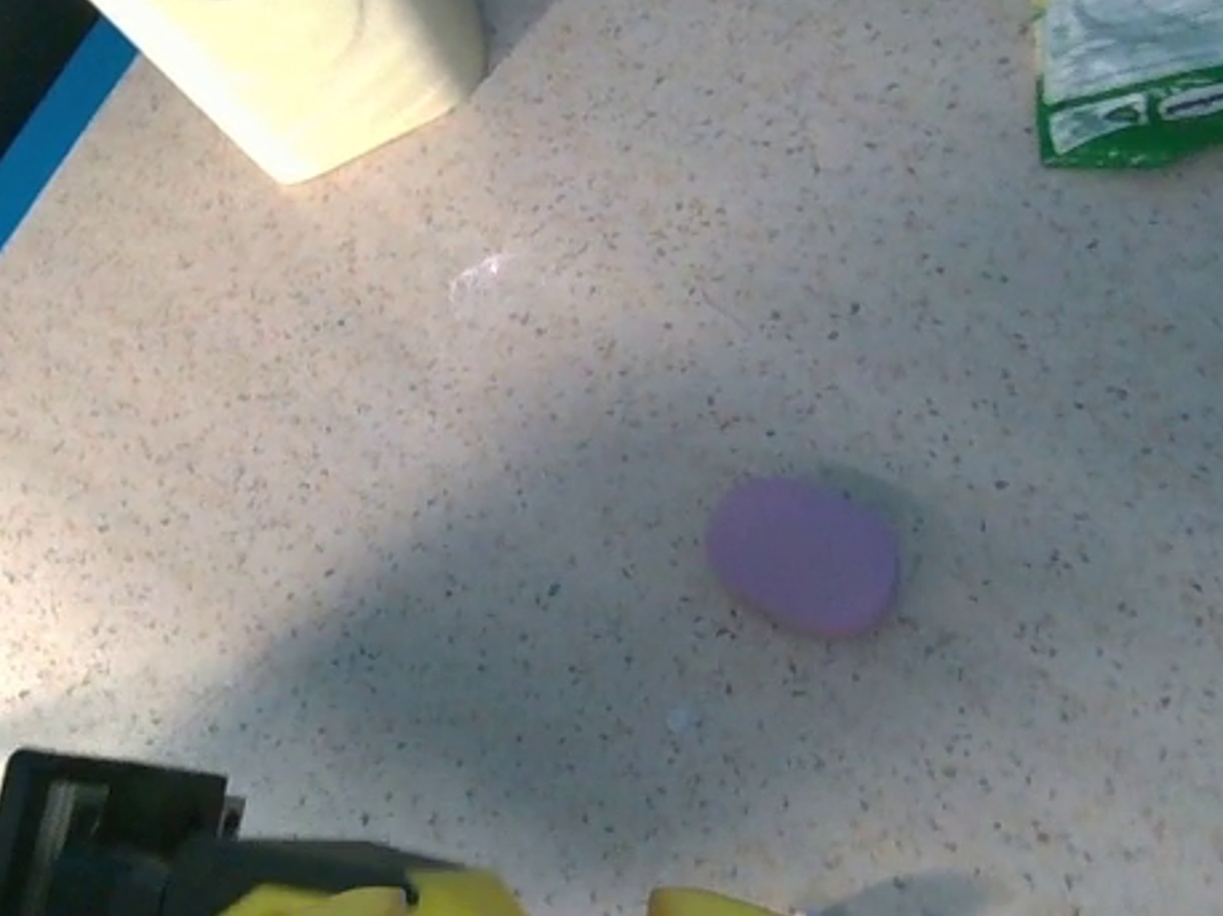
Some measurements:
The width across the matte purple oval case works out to 0.04 m.
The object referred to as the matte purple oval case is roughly 0.06 m long.
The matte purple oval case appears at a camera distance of 0.31 m.
